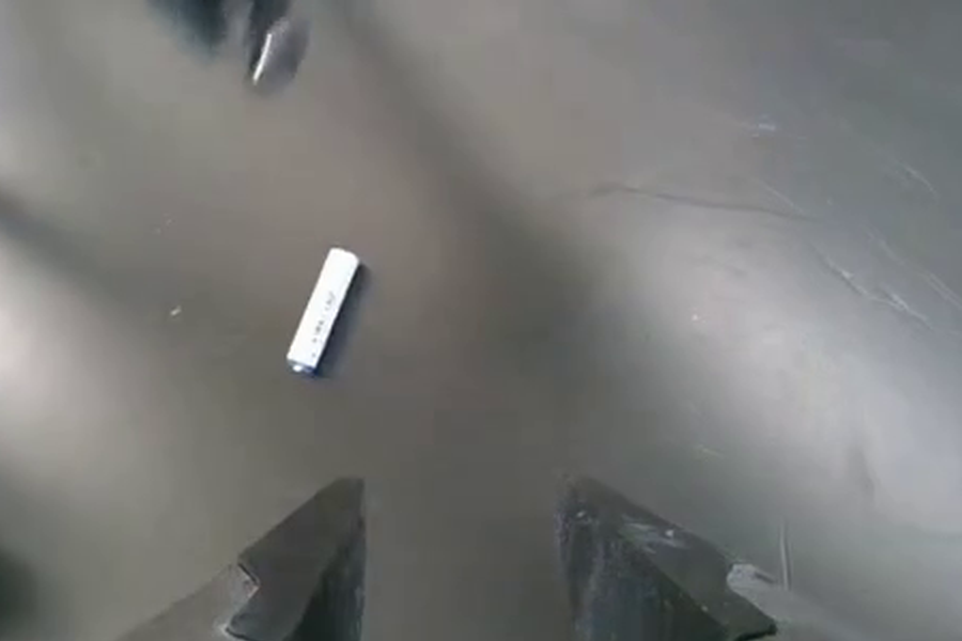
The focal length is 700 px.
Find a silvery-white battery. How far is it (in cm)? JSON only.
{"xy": [343, 263], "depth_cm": 24.2}
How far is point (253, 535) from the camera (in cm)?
23.5
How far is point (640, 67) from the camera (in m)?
0.220
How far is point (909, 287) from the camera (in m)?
0.172
